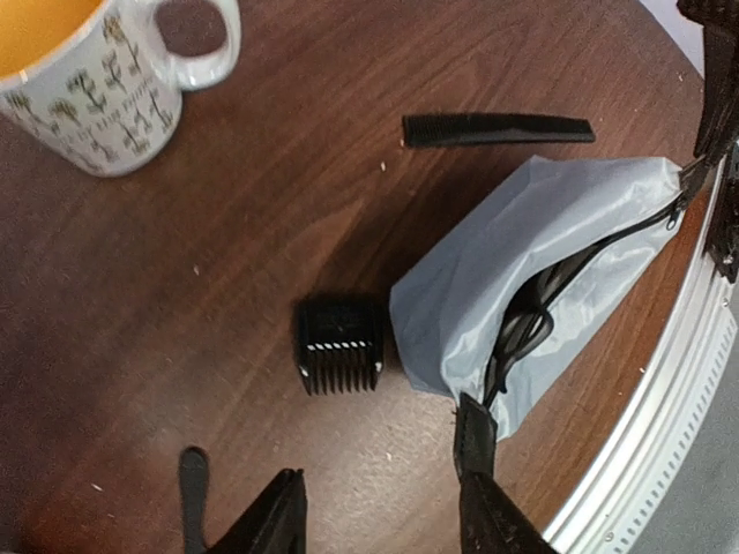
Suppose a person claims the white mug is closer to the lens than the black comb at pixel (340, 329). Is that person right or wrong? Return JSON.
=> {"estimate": "right"}
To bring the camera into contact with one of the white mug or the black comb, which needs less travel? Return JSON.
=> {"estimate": "the white mug"}
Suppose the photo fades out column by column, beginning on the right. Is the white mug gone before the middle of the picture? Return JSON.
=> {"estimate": "no"}
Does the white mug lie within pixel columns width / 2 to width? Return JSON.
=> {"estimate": "no"}
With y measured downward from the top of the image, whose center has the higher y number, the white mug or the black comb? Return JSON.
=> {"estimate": "the black comb"}
